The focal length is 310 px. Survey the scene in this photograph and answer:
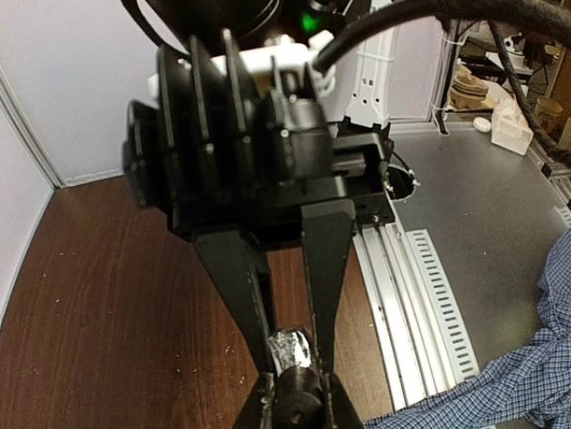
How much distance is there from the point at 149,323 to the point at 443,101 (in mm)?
763

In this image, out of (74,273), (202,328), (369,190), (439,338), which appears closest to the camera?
(369,190)

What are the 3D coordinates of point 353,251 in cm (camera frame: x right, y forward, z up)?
(10.6, 48.2, -5.8)

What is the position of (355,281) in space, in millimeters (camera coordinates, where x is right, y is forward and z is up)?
(102, 447, -99)

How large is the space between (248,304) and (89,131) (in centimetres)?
73.2

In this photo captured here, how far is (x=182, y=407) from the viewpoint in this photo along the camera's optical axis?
1.125ft

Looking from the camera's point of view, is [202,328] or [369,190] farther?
[202,328]

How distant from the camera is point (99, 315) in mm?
441

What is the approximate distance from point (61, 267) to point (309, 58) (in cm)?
65.5

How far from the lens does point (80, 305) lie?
1.492 feet

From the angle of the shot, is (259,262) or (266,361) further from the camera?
(259,262)

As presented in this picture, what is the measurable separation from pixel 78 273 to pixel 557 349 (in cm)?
77.2

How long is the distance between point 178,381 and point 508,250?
556 mm

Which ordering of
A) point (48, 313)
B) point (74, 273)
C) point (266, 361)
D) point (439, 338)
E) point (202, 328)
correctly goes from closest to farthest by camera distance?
point (266, 361) → point (439, 338) → point (202, 328) → point (48, 313) → point (74, 273)

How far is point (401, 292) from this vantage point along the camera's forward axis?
1.391ft

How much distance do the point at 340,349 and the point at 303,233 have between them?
1.064ft

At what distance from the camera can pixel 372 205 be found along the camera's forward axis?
14.8cm

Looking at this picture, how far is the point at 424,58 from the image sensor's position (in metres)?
0.588

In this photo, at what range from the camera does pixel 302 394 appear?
75 millimetres

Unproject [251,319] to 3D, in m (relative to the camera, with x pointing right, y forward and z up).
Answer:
(-0.013, 0.115, -0.040)

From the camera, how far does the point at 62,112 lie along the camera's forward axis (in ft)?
1.935

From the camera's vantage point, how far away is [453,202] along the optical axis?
524 millimetres

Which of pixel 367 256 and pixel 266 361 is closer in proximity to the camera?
pixel 266 361
